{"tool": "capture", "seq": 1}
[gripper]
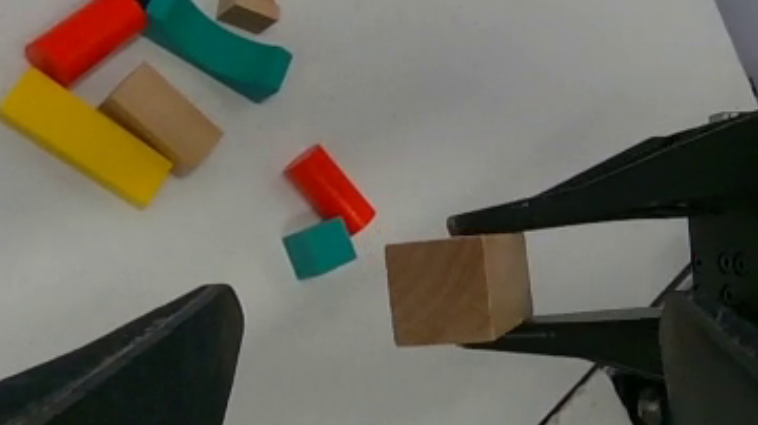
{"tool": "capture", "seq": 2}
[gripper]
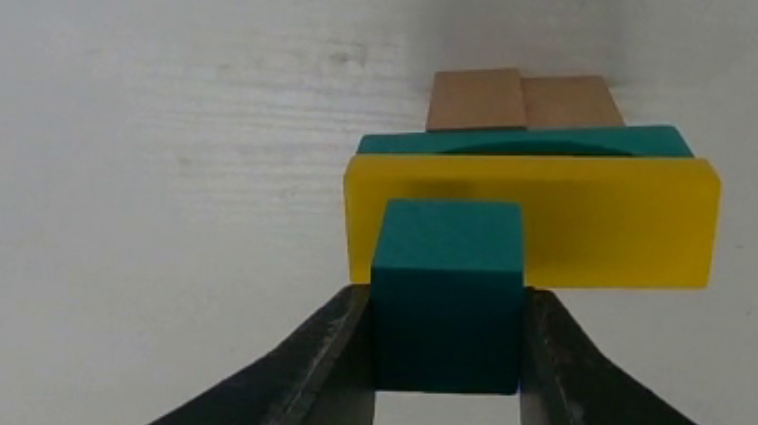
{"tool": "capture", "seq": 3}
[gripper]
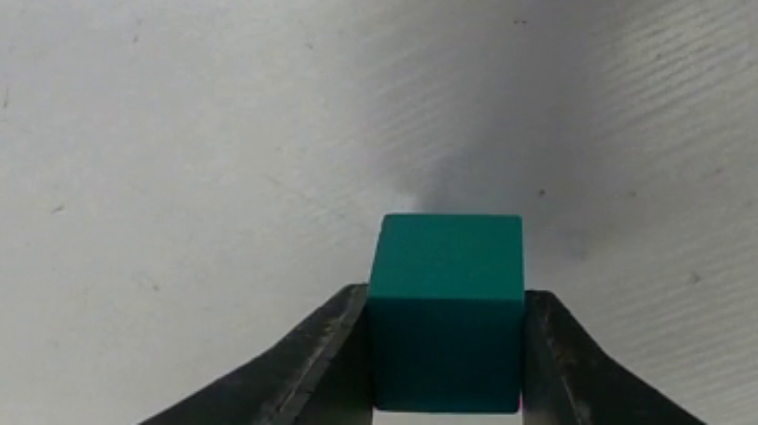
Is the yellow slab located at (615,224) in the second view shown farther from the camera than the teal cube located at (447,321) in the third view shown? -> yes
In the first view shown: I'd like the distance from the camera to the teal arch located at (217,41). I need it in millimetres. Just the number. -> 418
